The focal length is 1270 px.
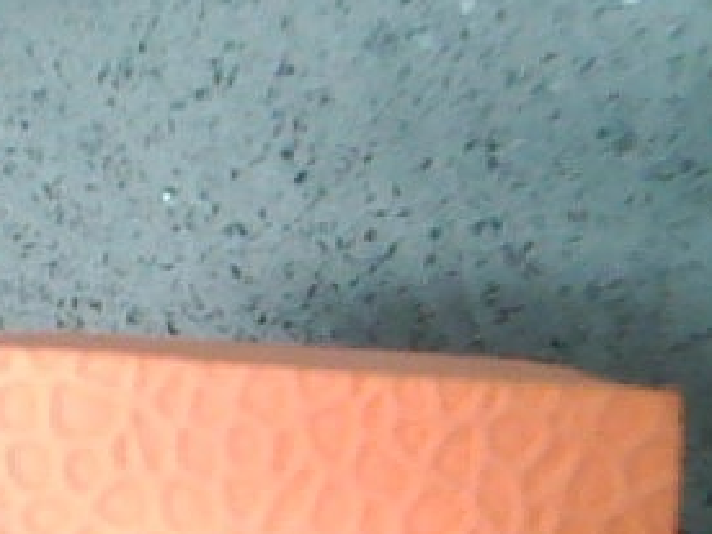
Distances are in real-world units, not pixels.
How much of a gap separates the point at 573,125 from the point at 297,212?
0.163 ft

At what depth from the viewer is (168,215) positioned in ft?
0.747

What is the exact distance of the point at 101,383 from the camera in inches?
3.49

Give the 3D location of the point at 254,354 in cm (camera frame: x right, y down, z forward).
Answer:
(-0.8, 0.7, 10.3)

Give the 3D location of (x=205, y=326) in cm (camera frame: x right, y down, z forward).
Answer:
(-2.6, 1.0, 22.1)

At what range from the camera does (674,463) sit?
91 millimetres

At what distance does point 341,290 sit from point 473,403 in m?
0.130

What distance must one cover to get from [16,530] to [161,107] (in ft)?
0.505

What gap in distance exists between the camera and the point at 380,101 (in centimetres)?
22.8

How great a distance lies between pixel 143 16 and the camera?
0.239 meters

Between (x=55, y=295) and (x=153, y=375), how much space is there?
0.469 feet

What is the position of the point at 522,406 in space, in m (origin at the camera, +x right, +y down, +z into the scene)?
(0.012, 0.010, 0.090)

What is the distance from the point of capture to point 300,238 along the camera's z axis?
223 millimetres

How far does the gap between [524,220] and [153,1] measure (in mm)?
82

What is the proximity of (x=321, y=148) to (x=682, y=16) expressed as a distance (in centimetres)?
6.6

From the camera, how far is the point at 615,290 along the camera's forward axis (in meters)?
0.214

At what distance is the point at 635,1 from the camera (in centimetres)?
22.7

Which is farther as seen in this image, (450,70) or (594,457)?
(450,70)

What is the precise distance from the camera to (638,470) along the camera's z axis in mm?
91

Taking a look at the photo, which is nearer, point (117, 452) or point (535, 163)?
point (117, 452)
